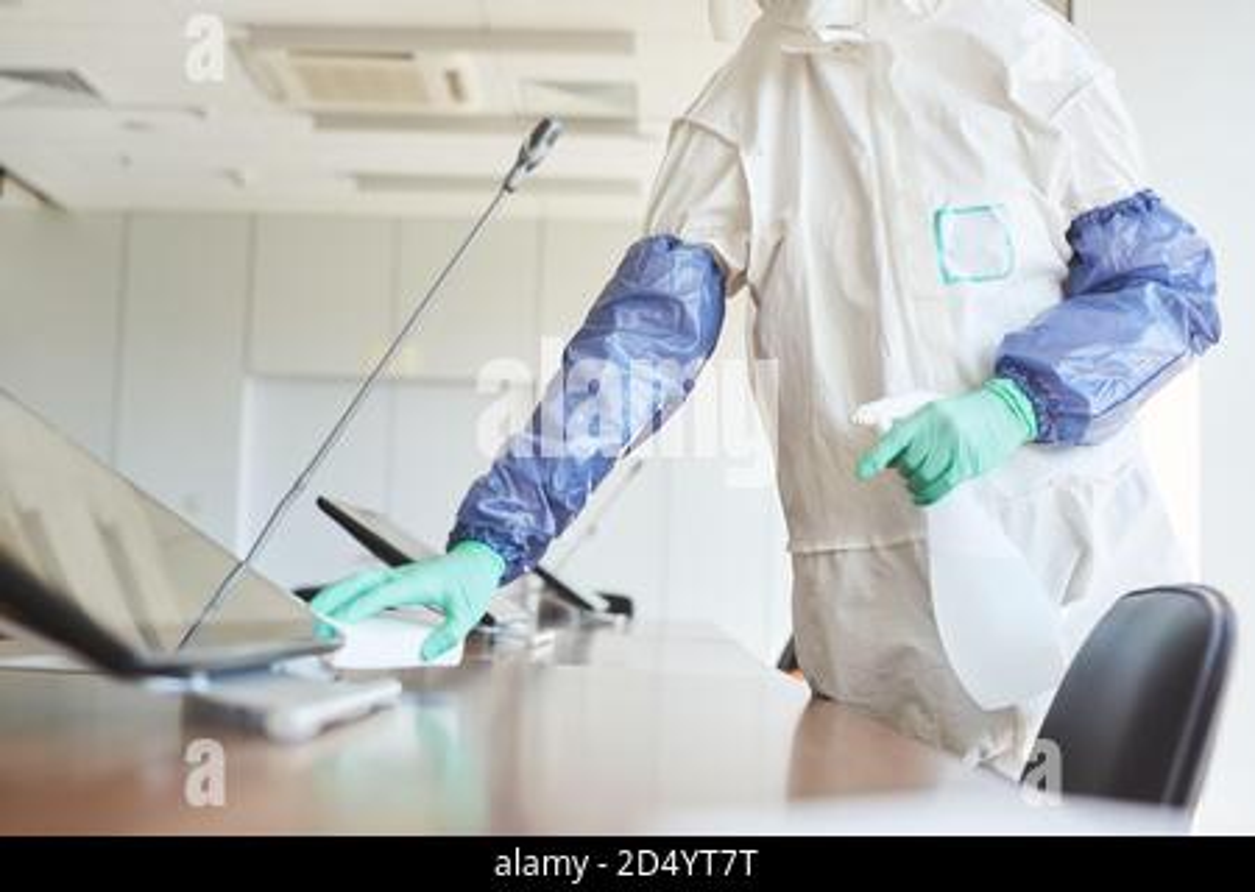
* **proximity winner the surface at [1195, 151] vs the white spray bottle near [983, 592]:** The white spray bottle near [983, 592].
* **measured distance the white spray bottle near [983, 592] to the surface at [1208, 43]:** 4 feet.
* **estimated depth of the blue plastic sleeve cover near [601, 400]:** 5 feet.
